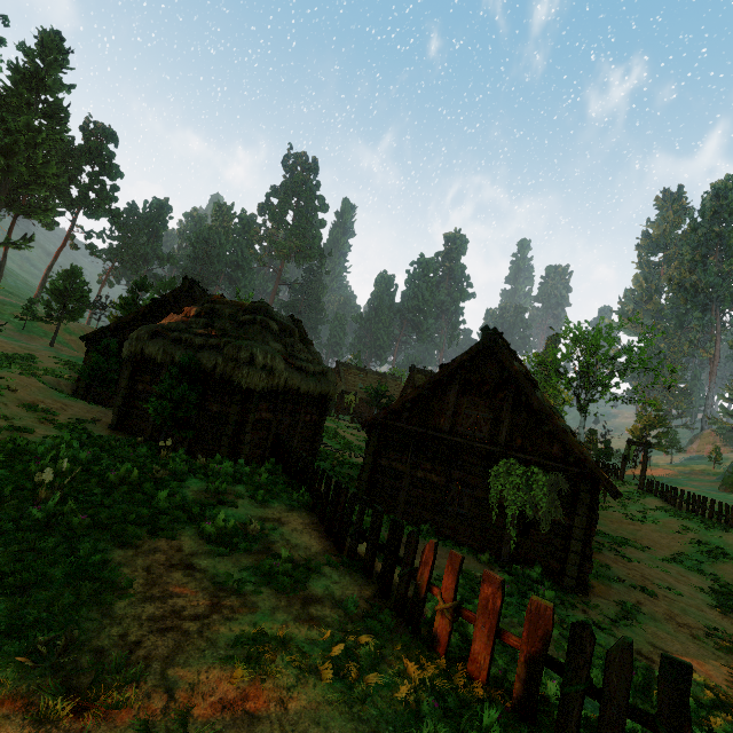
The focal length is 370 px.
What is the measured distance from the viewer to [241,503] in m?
8.68

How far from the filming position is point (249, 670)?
386 cm

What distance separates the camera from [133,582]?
5.04 metres

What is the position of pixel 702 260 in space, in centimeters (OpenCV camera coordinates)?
(7252, -2285, 7906)

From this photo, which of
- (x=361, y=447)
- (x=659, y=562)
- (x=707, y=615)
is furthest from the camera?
(x=361, y=447)

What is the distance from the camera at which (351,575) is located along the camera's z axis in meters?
6.55

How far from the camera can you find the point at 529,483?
1234 cm

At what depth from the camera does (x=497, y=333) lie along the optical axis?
13.7 metres

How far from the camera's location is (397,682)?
4.17 meters

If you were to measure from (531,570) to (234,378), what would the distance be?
1153cm

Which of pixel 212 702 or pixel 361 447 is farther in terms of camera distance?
pixel 361 447

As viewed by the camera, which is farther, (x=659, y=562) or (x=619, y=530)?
(x=619, y=530)

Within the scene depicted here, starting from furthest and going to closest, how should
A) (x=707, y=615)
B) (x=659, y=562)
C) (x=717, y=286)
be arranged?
1. (x=717, y=286)
2. (x=659, y=562)
3. (x=707, y=615)

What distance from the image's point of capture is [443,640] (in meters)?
4.95

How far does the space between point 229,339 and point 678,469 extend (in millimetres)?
70915

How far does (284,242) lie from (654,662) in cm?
7908

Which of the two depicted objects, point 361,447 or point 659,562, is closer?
point 659,562

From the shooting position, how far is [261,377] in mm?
12812

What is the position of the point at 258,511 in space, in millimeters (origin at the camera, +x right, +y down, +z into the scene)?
(-2496, 3342, 8453)

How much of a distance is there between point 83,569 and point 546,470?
1227 centimetres

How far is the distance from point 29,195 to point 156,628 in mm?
63326

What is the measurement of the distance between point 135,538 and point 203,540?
3.45 ft

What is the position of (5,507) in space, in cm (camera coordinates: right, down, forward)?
(-598, 234, 607)
